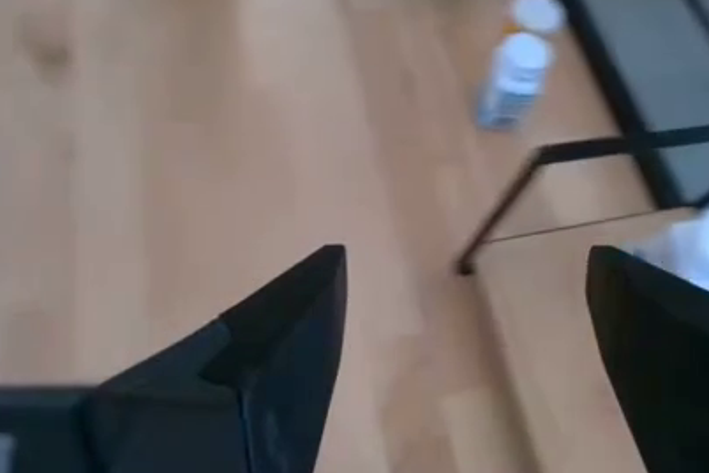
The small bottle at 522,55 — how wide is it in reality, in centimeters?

About 4.5 centimeters.

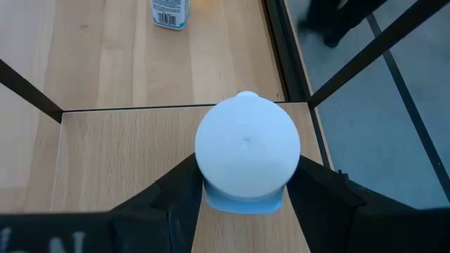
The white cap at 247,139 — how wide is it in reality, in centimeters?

About 3.8 centimeters.

